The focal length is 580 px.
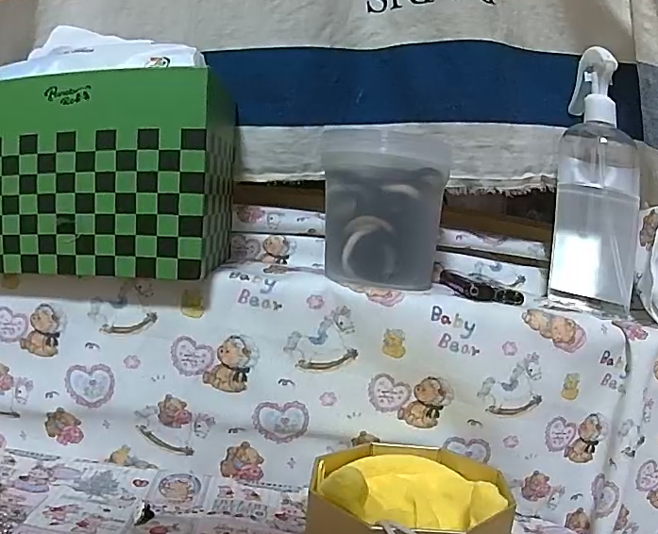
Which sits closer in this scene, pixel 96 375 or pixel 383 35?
pixel 96 375

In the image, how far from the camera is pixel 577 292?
43.2 centimetres

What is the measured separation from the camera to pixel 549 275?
44.2 centimetres

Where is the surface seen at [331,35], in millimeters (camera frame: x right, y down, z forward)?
(11, -189, 448)

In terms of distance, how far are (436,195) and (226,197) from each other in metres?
0.150

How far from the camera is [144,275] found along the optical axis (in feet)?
1.110

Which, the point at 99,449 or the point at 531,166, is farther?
the point at 531,166

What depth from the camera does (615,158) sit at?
409 mm

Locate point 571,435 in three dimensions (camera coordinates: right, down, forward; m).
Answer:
(0.179, 0.107, 0.378)

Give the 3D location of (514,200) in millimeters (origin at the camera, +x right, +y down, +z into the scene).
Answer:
(174, -67, 520)

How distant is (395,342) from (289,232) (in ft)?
0.486

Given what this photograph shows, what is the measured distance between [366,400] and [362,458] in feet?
0.124

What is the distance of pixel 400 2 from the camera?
1.424ft

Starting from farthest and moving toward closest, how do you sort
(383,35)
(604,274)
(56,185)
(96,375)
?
(383,35) > (604,274) > (96,375) > (56,185)

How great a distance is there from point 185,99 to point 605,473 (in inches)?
14.75

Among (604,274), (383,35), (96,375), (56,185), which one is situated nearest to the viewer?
(56,185)

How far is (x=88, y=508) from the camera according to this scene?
0.991 feet

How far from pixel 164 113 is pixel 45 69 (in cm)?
11.0

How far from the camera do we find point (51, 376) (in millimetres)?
359

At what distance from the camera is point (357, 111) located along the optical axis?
46.5cm

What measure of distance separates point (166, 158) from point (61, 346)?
149 millimetres

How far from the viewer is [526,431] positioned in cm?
37.1

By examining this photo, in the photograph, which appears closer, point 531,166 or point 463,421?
point 463,421
